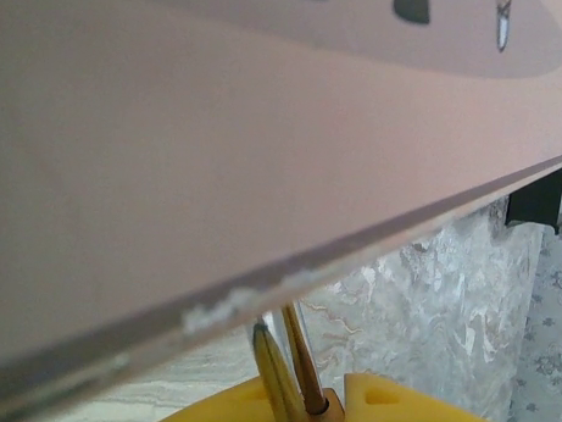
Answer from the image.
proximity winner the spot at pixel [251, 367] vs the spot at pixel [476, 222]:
spot at pixel [251, 367]
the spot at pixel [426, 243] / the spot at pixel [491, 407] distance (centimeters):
31.7
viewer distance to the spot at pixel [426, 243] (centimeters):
27.4
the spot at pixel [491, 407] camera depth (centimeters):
48.8
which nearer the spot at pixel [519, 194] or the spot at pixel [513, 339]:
spot at pixel [519, 194]
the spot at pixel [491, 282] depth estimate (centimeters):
40.8
